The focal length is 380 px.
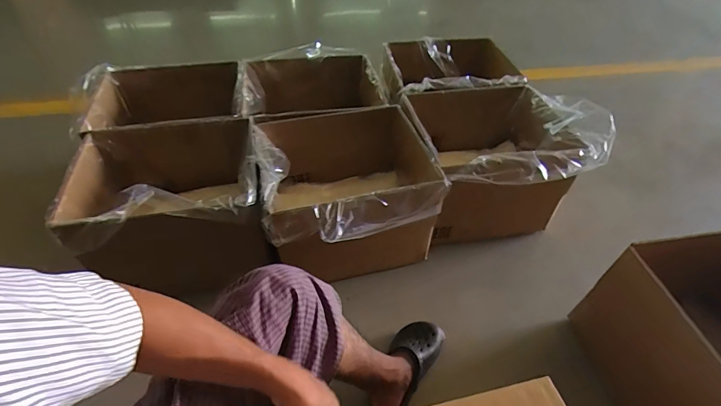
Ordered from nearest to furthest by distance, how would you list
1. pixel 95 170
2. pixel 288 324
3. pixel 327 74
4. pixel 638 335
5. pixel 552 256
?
pixel 288 324 → pixel 638 335 → pixel 95 170 → pixel 552 256 → pixel 327 74

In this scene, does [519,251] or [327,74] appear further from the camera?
[327,74]

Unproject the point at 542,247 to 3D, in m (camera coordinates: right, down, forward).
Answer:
(0.520, 0.126, 1.087)

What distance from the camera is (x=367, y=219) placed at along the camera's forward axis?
2.736 ft

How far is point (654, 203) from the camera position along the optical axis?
117.5 centimetres

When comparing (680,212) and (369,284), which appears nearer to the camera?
(369,284)

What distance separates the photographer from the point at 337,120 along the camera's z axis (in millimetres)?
1018

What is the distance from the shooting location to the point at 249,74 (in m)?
1.156

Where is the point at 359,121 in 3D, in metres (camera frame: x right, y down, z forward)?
(-0.002, -0.221, 1.030)

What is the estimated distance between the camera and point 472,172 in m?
0.868

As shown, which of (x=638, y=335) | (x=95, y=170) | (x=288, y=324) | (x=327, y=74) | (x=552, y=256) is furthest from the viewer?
(x=327, y=74)

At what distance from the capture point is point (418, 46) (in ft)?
4.078

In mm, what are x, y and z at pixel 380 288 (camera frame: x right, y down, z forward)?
(54, 227, 1009)

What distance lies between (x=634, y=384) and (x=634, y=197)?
661 mm

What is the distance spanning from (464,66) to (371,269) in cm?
74.8

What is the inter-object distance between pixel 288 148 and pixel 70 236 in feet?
1.737

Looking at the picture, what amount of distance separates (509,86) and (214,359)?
1.018 meters

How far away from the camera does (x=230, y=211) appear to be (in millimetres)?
776

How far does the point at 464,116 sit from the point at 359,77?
354 mm

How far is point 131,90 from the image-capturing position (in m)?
1.071

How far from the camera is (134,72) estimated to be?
1.045 m

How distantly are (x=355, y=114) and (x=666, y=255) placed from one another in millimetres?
761

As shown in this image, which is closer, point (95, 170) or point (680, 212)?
point (95, 170)
